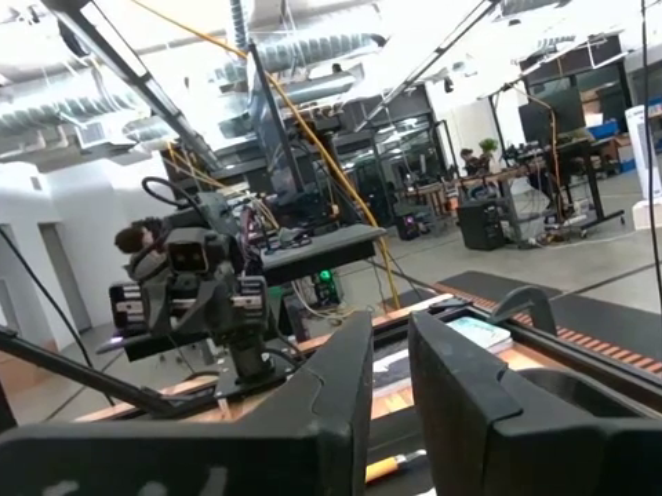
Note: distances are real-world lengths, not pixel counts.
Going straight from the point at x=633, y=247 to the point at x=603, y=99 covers 99.7 in.
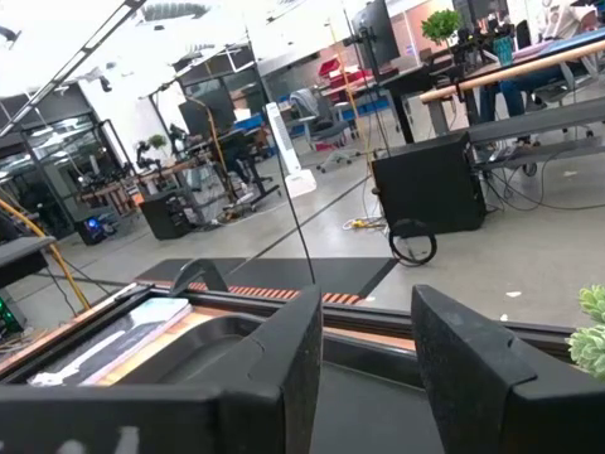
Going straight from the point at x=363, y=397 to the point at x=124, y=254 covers 193.2 in.
